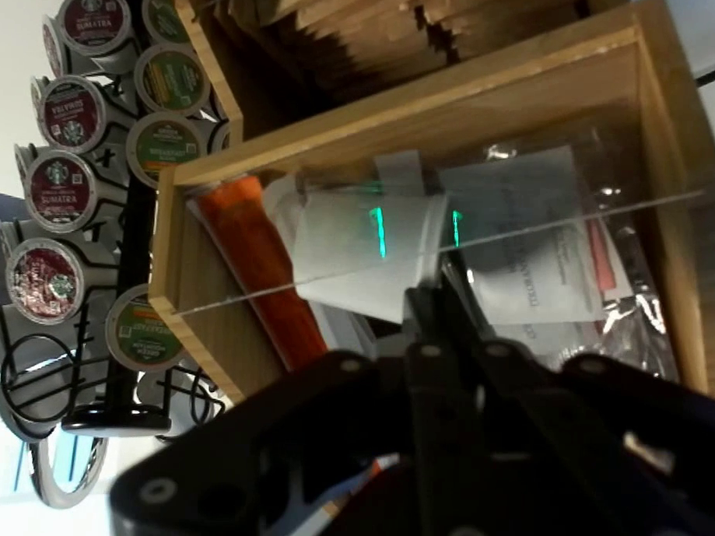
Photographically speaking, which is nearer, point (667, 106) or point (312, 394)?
point (312, 394)

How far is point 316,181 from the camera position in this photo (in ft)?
0.66

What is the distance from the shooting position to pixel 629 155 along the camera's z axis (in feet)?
0.60

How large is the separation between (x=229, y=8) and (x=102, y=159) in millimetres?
162

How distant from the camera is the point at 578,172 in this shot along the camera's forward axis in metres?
0.19

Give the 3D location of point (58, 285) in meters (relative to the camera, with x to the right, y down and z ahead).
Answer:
(-0.169, 0.010, 0.314)

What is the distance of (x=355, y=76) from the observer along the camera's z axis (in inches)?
11.46

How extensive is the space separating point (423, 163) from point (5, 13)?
43.1cm

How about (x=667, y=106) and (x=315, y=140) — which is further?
(x=315, y=140)

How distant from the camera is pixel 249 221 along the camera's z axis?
205 mm

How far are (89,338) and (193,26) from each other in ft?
0.67

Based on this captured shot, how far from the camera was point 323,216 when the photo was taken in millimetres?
179

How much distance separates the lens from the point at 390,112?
181 mm

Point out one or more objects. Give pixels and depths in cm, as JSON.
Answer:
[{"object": "pale packet", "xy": [540, 279], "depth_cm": 20.4}, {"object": "plain white tub", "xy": [338, 240], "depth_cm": 17.4}]

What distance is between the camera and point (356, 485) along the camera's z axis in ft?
0.39

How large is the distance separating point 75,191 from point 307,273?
228mm

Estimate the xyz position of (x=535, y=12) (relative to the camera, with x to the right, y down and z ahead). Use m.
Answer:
(0.082, -0.118, 0.268)

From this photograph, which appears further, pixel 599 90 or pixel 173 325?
pixel 173 325
